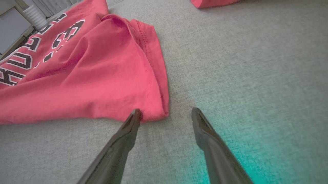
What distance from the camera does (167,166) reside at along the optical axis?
0.087 metres

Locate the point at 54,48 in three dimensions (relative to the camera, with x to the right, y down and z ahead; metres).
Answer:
(-0.172, -0.084, 0.191)

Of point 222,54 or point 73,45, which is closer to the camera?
point 222,54

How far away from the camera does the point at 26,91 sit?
0.147 metres

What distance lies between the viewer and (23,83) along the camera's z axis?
14.6 centimetres

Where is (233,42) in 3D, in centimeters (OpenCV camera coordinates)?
(6.5, -5.6, 11.8)

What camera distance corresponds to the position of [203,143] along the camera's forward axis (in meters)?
0.080

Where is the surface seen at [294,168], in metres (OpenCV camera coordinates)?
(0.076, 0.039, 0.069)

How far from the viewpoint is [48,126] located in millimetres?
130

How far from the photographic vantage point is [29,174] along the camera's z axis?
0.372 feet

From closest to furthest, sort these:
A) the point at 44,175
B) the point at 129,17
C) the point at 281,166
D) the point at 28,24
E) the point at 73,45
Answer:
the point at 281,166, the point at 44,175, the point at 73,45, the point at 129,17, the point at 28,24

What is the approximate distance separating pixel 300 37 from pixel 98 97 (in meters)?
0.189

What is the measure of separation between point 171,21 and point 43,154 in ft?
0.670

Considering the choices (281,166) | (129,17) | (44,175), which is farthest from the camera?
(129,17)

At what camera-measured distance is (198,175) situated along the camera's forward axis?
0.081m

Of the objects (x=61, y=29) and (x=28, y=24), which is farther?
(x=28, y=24)

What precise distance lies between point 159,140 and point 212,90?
0.190 ft

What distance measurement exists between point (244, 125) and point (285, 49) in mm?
77

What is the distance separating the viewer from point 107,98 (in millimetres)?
118

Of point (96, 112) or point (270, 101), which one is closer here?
point (270, 101)

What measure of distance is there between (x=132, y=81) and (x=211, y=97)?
0.075 metres

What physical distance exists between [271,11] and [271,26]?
0.085ft

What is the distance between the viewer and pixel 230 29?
0.416 ft
